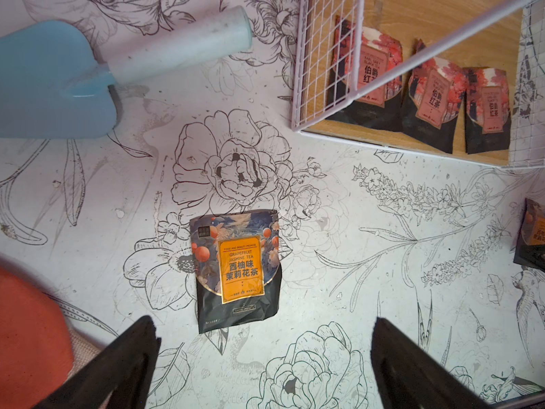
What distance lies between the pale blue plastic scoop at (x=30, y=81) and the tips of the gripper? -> ~206 mm
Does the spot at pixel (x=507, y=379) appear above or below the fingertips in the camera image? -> below
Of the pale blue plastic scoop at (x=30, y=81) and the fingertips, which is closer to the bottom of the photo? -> the fingertips
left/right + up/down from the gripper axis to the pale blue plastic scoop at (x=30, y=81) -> 155 mm to the left, 86 mm up
